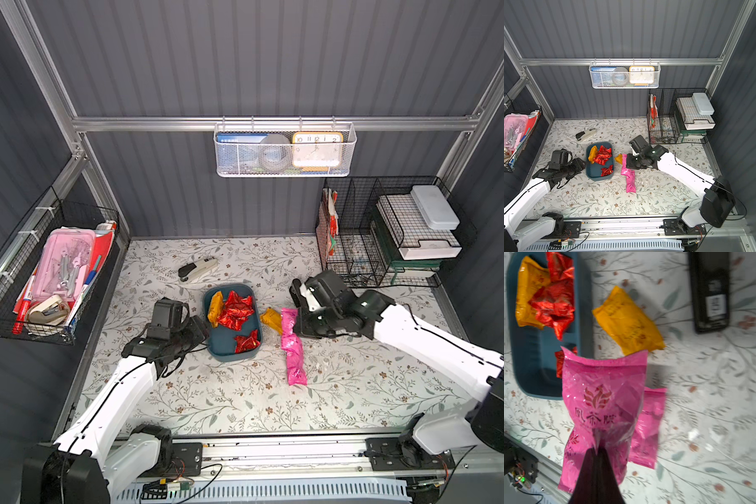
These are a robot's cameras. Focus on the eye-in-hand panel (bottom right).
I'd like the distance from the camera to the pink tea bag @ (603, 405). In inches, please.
Roughly 3.1 in from the viewpoint.
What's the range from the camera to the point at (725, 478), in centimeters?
I'd say 23.2 cm.
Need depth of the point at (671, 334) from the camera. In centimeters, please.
The camera is 22.9 cm from the point at (671, 334).
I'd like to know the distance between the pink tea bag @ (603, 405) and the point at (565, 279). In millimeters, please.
It's about 241 mm.
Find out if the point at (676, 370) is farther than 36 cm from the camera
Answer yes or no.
no
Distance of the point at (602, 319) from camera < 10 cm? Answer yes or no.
no
